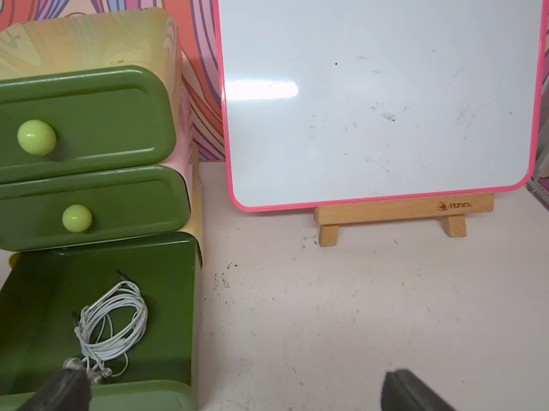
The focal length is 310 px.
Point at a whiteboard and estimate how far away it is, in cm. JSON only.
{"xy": [382, 39], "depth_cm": 33.2}
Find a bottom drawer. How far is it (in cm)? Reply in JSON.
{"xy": [24, 340], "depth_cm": 31.9}
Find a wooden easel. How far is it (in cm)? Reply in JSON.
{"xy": [452, 206], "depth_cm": 35.9}
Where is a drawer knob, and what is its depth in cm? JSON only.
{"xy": [37, 138], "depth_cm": 23.2}
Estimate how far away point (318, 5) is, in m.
0.33
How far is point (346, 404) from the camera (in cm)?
25.7
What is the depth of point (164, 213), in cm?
30.5
